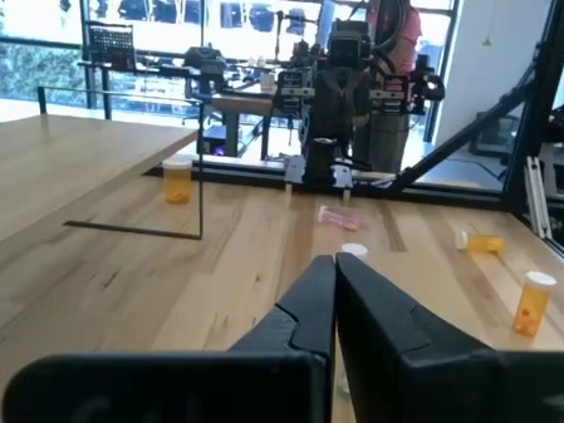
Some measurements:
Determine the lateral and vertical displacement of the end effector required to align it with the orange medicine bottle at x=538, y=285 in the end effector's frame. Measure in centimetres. Right by 21.9 cm; down by 15.1 cm.
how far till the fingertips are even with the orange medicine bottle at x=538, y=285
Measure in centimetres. 23.7 cm.
